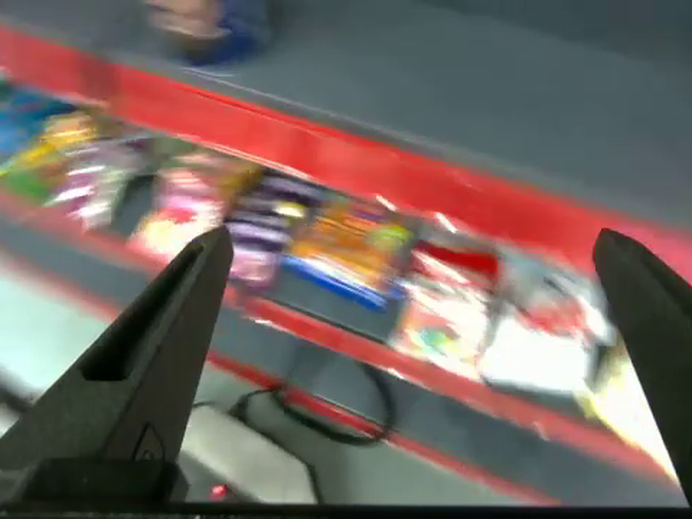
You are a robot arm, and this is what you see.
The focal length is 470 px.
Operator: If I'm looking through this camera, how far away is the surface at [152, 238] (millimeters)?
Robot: Looks like 767 millimeters.
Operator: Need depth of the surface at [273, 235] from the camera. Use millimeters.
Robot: About 740 millimeters from the camera.
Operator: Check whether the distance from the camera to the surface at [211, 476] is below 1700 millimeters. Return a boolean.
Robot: True
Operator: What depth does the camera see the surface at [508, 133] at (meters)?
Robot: About 0.287 meters.
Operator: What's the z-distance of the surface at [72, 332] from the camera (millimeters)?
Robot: Around 1268 millimeters.
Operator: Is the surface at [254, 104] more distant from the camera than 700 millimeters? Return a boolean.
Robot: False
